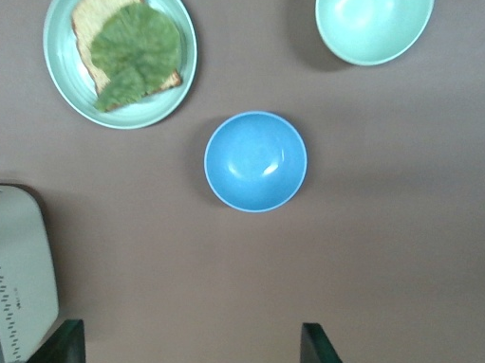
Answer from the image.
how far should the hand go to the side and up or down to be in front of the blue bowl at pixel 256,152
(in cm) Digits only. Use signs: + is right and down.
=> [+6.7, -10.4]
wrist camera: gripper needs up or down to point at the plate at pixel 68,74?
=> up
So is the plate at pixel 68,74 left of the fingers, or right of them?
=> left
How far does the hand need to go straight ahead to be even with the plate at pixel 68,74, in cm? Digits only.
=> 34.9
